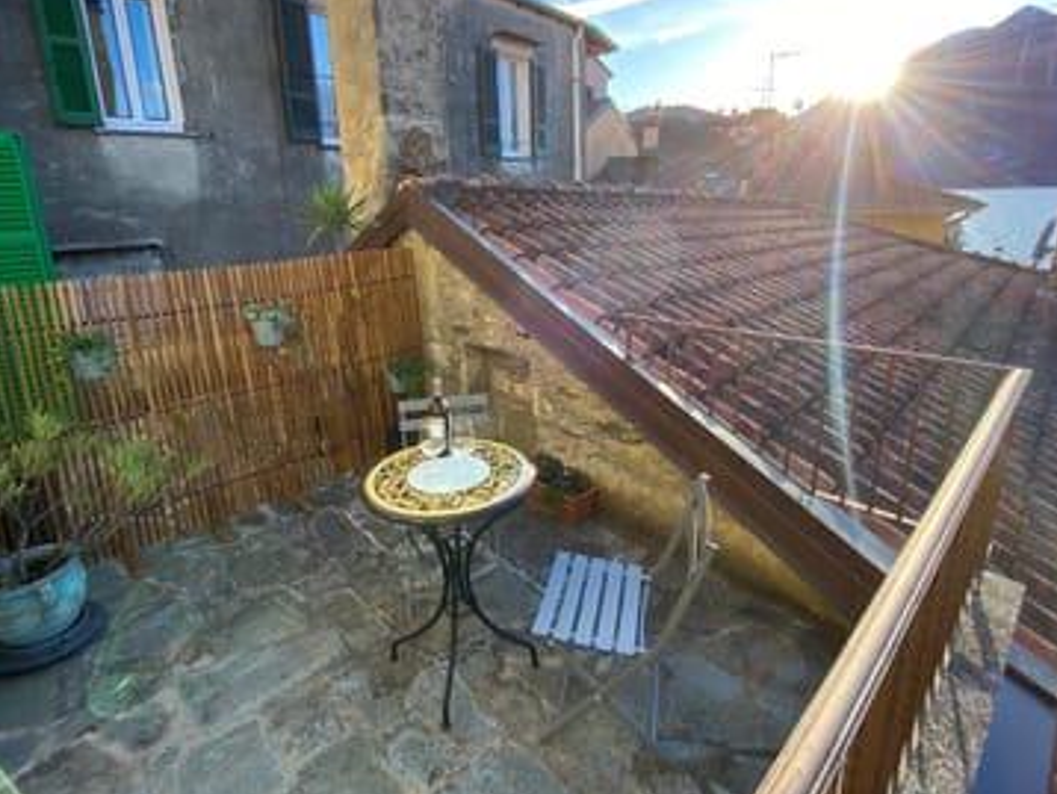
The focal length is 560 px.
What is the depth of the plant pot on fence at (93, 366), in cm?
335.4
